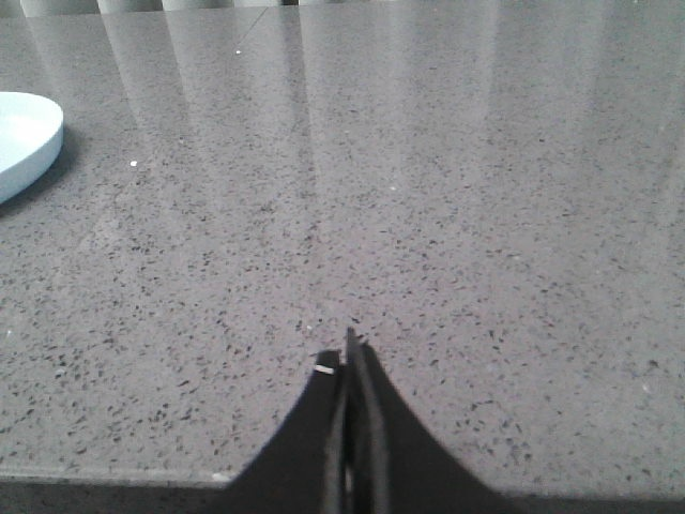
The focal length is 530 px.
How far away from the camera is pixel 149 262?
235 mm

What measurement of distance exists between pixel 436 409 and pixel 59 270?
174 millimetres

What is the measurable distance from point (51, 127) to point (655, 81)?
0.414 meters

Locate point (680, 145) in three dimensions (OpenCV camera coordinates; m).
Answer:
(0.193, -0.056, 0.301)

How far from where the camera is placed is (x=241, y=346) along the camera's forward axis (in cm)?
19.1

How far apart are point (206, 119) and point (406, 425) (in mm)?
329

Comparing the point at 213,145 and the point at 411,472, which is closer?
the point at 411,472

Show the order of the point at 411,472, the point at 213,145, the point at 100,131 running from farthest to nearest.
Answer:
the point at 100,131, the point at 213,145, the point at 411,472

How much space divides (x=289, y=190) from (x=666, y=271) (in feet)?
0.581

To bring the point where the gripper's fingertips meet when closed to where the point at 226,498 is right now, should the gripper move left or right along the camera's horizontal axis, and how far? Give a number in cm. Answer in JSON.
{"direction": "left", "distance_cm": 1.7}

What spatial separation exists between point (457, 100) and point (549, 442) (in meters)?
0.275

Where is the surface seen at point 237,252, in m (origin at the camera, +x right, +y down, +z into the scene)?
(-0.046, 0.003, 0.238)

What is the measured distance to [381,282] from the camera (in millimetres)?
216

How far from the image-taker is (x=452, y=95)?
0.385 m

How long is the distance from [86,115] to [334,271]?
271mm

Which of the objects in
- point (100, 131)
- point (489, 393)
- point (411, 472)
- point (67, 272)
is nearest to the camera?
point (411, 472)

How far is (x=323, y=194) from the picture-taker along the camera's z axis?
27.8cm

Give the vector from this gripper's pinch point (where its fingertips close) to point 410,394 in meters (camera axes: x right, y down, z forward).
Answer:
(0.020, 0.016, 0.053)

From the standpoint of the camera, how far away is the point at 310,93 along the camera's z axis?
1.331 ft

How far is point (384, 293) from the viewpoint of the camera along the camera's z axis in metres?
0.210

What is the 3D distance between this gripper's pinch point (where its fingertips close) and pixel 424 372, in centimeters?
6.6

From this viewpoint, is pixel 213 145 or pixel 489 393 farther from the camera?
pixel 213 145

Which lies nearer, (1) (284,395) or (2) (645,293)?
(1) (284,395)

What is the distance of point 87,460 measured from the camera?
157 millimetres

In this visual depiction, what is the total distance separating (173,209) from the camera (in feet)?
0.893

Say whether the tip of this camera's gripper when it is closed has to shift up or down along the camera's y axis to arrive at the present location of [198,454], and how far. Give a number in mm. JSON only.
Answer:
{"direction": "down", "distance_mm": 30}

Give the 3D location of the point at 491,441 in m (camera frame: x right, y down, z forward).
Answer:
(0.044, 0.057, 0.155)
